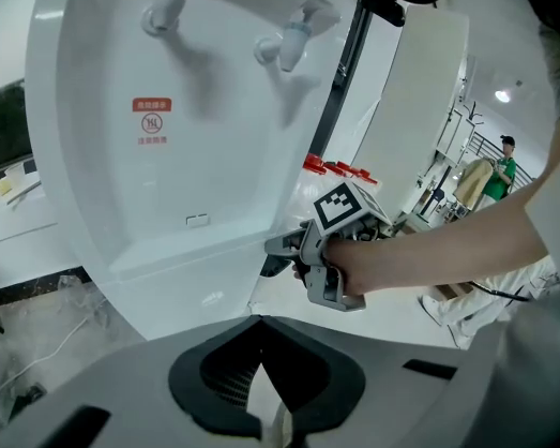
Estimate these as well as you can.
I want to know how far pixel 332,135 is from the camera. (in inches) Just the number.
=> 44.4
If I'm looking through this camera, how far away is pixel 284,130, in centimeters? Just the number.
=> 20.2
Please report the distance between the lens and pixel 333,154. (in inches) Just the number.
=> 45.6
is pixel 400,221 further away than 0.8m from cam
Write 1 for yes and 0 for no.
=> 1
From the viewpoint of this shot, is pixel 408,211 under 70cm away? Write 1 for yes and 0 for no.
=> 0
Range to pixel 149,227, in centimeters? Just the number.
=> 15.8
